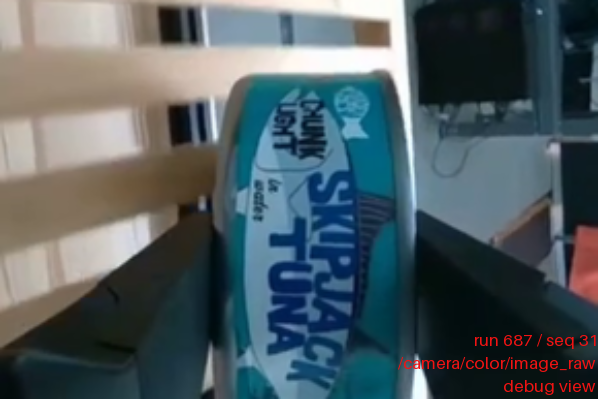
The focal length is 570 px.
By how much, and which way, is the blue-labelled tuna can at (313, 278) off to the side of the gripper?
0.002 m left
